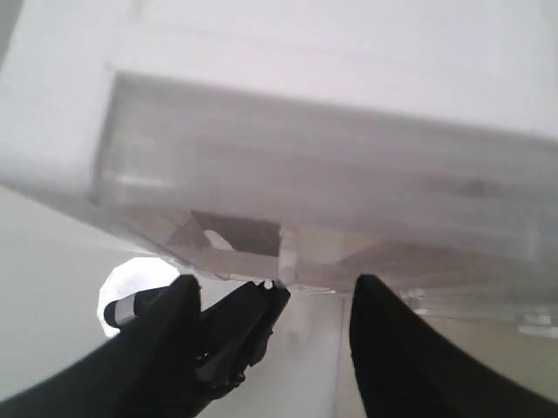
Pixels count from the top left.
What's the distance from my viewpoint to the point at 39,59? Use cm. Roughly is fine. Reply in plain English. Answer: Looking through the camera, the point at 39,59 is about 7 centimeters away.
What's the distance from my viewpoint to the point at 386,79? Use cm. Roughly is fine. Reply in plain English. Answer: Looking through the camera, the point at 386,79 is about 7 centimeters away.
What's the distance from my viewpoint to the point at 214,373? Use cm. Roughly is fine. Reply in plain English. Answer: Looking through the camera, the point at 214,373 is about 32 centimeters away.
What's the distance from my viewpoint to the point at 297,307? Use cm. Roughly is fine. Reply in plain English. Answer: Looking through the camera, the point at 297,307 is about 90 centimeters away.
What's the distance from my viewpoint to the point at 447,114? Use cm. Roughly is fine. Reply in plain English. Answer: Looking through the camera, the point at 447,114 is about 7 centimeters away.
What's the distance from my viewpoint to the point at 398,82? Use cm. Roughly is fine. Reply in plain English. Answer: Looking through the camera, the point at 398,82 is about 7 centimeters away.
